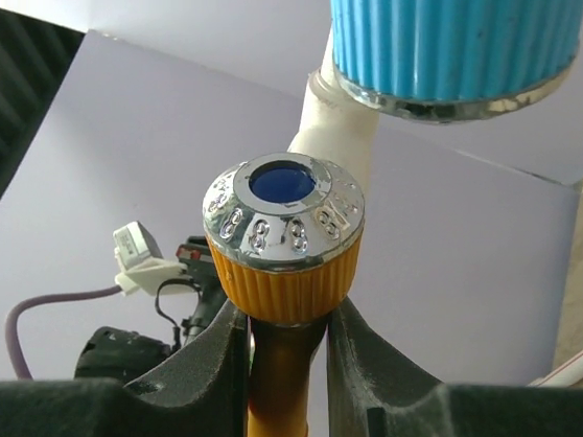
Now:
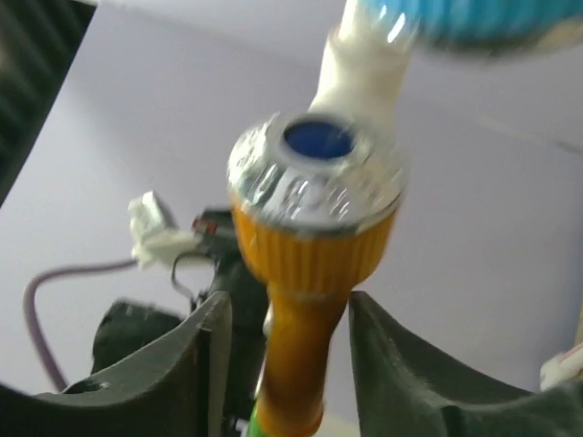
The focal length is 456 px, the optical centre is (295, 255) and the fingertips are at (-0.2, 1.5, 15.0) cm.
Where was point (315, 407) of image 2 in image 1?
[297, 431]
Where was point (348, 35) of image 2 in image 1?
[330, 78]
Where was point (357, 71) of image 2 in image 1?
[335, 111]
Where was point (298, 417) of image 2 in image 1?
out of view
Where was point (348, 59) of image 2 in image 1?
[326, 100]
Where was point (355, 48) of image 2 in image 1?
[332, 91]
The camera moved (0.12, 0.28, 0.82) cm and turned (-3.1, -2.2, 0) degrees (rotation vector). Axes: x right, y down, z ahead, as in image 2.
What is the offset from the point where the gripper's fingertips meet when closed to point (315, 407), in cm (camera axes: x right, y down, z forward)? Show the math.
Same point in image 1: (297, 431)
Lens distortion: small
Corrected for the turn = (297, 431) rotated by (3.1, 2.2, 0) degrees = (314, 403)
Disparity in y = 403 - 407 = -4 px, too small to triangulate
Depth by eye ≈ 13.1 cm
Right of the camera = (x - centre x) × depth / focal length = (315 - 295) × 13.1 / 456 = 0.6 cm
Down from the camera = (y - centre y) × depth / focal length = (407 - 255) × 13.1 / 456 = 4.4 cm
From the fingertips = (right, down, depth) - fingertips = (0.6, 4.4, 13.1) - (-0.2, 1.5, 15.0) = (0.8, 2.9, -1.9) cm
Would the fingertips close on that exact spot? maybe
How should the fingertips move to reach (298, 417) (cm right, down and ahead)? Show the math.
Same point in image 1: out of view, so can't triangulate
Depth by eye ≈ 13.0 cm
Right of the camera = (x - centre x) × depth / focal length = (298 - 295) × 13.0 / 456 = 0.1 cm
Down from the camera = (y - centre y) × depth / focal length = (417 - 255) × 13.0 / 456 = 4.6 cm
From the fingertips = (right, down, depth) - fingertips = (0.1, 4.6, 13.0) - (-0.2, 1.5, 15.0) = (0.3, 3.1, -2.0) cm
Would the fingertips close on that exact spot? maybe
